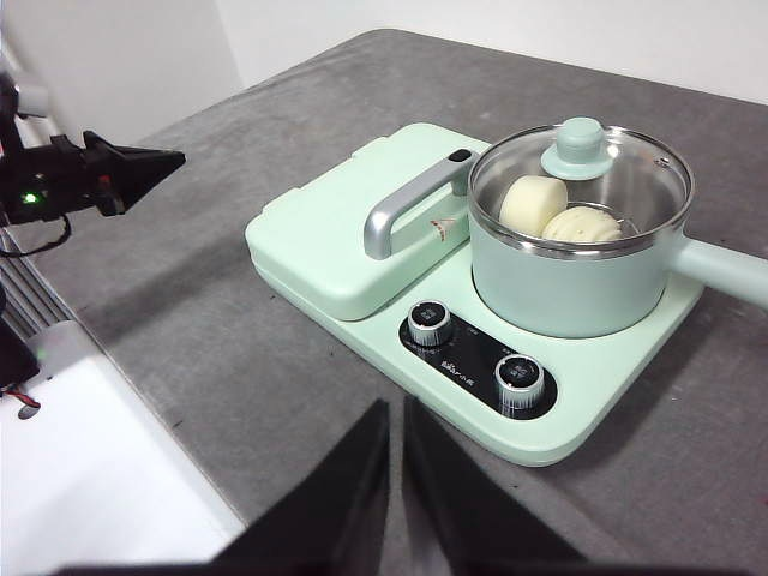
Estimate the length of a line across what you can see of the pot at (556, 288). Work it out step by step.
True size: about 14.9 cm
Edges: (596, 121), (629, 325)
Size in the image = sqrt((629 - 596)^2 + (325 - 121)^2) = 207 px
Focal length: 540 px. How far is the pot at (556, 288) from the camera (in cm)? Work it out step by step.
Depth = focal length * true size / size in the image = 540 * 14.9 / 207 = 38.9 cm
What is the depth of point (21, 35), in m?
1.26
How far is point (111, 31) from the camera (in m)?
1.39
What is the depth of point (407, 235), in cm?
45.9
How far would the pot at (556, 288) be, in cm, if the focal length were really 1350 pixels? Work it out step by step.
Depth = focal length * true size / size in the image = 1350 * 14.9 / 207 = 97.2 cm
